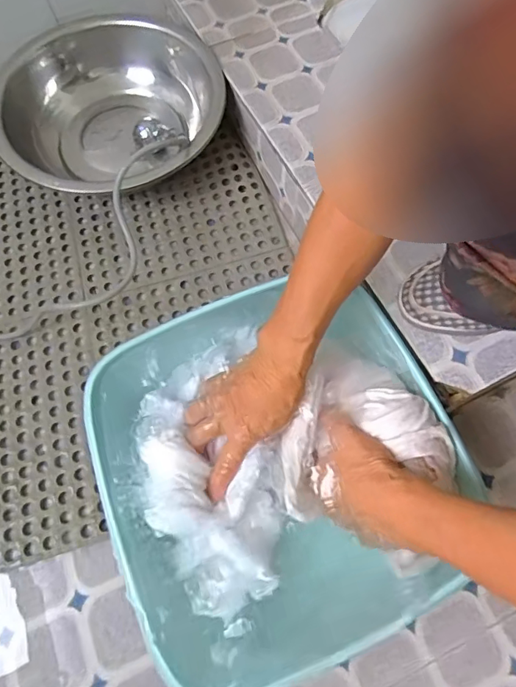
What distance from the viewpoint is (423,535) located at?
377 mm

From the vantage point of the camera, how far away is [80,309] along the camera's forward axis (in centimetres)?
64.9

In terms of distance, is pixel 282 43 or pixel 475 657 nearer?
pixel 475 657

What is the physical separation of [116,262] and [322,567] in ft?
1.49

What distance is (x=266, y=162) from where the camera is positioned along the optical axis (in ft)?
2.18

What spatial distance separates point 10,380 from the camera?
0.62 metres

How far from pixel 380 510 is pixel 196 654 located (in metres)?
0.18

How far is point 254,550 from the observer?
1.523ft

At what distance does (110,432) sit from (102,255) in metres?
0.29

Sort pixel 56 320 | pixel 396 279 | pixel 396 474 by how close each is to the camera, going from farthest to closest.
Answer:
pixel 56 320, pixel 396 279, pixel 396 474

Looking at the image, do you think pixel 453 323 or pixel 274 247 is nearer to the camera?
pixel 453 323

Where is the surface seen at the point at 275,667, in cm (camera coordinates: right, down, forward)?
(1.3, 24.5, 42.2)

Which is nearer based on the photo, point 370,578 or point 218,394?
point 370,578

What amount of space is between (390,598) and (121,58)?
794 mm

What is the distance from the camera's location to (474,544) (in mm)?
340

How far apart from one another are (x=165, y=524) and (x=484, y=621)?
1.113ft

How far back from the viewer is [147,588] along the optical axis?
1.454 feet

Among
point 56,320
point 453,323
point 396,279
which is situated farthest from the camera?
point 56,320

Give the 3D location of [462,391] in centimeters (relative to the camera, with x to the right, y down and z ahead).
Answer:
(20.6, 4.4, 51.3)

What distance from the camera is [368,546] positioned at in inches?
18.43

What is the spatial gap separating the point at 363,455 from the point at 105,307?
38.6cm

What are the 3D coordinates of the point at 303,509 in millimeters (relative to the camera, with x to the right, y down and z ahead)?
(40, 145, 472)

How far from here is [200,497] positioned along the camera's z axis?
48.9 cm
